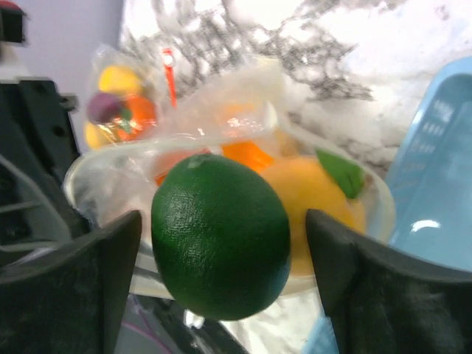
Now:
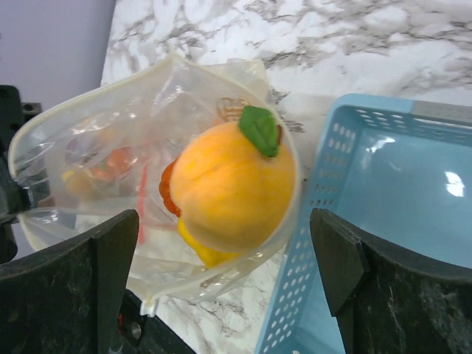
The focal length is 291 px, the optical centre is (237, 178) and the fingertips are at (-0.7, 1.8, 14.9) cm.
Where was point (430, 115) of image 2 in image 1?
out of view
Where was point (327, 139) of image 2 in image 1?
[422, 124]
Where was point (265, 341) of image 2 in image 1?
[312, 350]
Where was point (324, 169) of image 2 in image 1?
[409, 161]
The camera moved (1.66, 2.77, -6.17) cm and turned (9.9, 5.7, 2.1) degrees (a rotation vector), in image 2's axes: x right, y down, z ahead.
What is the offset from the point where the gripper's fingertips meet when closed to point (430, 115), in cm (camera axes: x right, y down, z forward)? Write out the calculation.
Match in image 1: out of view, so can't triangulate
Depth by eye: about 21.6 cm
Right of the camera: about 14.5 cm
Down from the camera: about -4.7 cm
Offset = (right, down, depth) - fingertips = (14.5, -4.7, 21.6) - (-0.7, 1.8, 14.9) = (15.2, -6.5, 6.7) cm
If I closed now, would that point be between the fingertips? no
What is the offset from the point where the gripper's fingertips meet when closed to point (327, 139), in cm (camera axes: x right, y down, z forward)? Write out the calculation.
Match in image 1: (422, 124)
Lens distortion: small
Corrected for the turn = (422, 124) rotated by (-9.9, -5.7, -2.1) degrees = (380, 171)
Parallax in x = 380 - 327 = 53 px
Pixels from centre = 380 - 237 = 143 px
Depth = (focal length * move right - pixels from centre * move ahead) / parallax = (291 * 1.66 - 143 * (-6.17)) / 53 = (483.06 - (-882.31)) / 53 = 1365.37 / 53 = 25.8 cm
Right of the camera = (x - centre x) * depth / focal length = (327 - 237) * 25.8 / 291 = 8.0 cm
Down from the camera = (y - centre y) * depth / focal length = (139 - 178) * 25.8 / 291 = -3.5 cm
Offset = (right, down, depth) - fingertips = (8.0, -3.5, 25.8) - (-0.7, 1.8, 14.9) = (8.7, -5.3, 10.9) cm
If I closed now, would that point be between the fingertips? no
